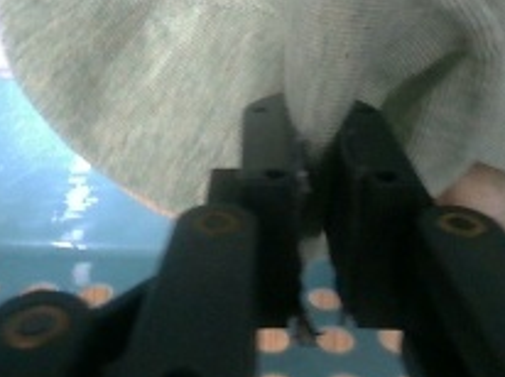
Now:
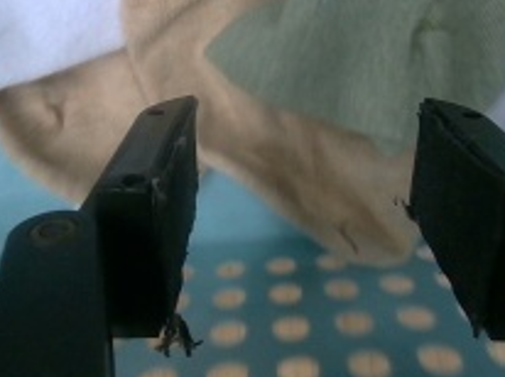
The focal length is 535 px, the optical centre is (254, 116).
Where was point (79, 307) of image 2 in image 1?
on the gripper
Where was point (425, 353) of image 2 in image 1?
out of view
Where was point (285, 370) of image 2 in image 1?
out of view
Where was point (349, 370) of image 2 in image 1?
out of view
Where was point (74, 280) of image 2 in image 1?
on the gripper
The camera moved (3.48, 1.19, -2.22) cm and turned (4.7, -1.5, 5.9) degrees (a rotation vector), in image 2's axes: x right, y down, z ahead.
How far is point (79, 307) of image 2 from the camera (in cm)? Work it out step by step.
Same point in image 1: it moves with the camera, so can't triangulate
Depth ≈ 5.5 cm
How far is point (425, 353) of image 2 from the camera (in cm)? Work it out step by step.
Same point in image 1: out of view, so can't triangulate
Depth ≈ 11.6 cm
